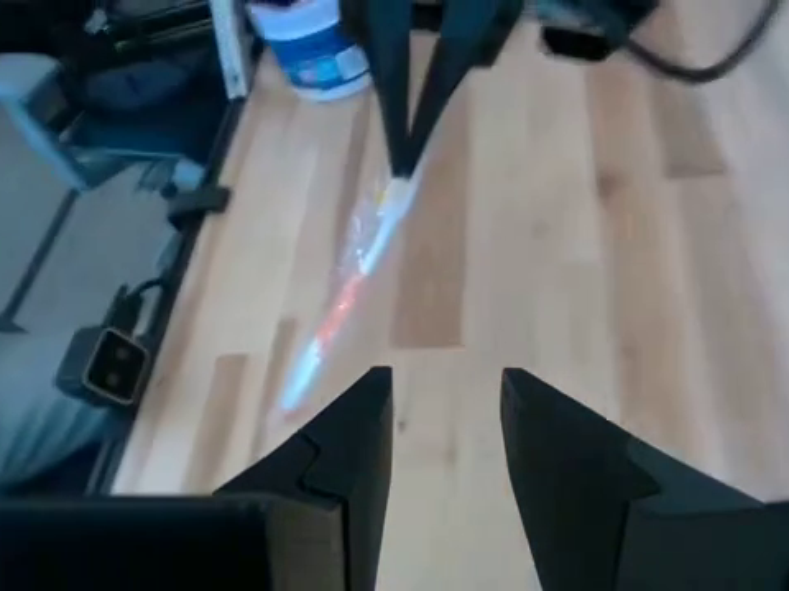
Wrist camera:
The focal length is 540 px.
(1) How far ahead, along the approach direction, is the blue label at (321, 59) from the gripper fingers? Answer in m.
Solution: 0.407 m
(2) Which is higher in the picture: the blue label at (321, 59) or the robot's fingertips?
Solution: The blue label at (321, 59)
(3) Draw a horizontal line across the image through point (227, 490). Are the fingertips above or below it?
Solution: Above
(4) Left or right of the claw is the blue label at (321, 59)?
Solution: Left
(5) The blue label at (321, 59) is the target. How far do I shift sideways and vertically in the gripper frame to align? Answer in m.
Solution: Left by 0.077 m, up by 0.087 m
